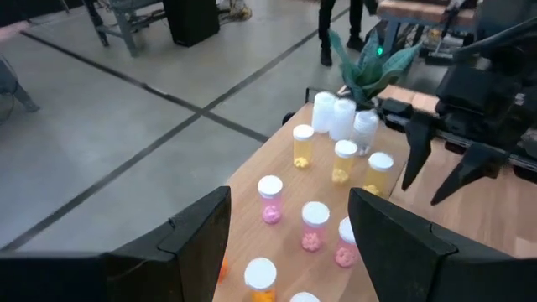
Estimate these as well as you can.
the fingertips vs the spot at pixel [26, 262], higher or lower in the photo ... Higher.
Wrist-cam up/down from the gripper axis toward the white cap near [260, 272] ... Down.
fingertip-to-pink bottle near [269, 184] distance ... 0.19 meters.
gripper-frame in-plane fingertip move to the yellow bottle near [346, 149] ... Right: 0.08 meters; down: 0.06 meters.
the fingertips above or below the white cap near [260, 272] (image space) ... Above.
